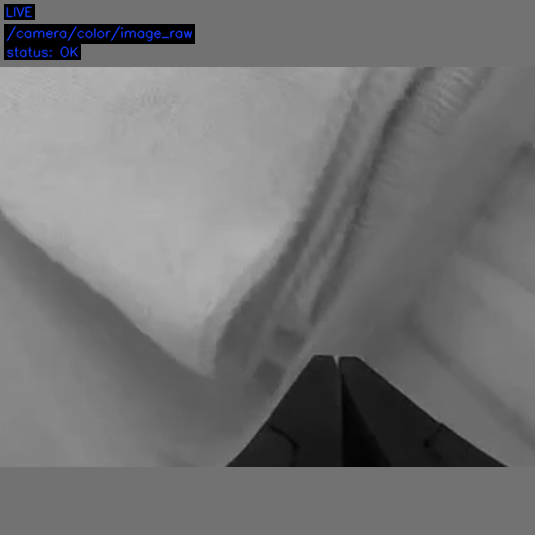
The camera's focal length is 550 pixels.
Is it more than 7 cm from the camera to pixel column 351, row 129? yes
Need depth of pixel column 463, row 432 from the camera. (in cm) 15.2
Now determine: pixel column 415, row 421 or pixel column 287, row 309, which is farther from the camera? pixel column 287, row 309
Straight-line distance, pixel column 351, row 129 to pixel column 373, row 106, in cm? 0.9
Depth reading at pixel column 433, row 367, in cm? 16.1
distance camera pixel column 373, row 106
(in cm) 15.9
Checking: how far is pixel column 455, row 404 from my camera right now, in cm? 15.6
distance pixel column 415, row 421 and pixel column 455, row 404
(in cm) 8.9
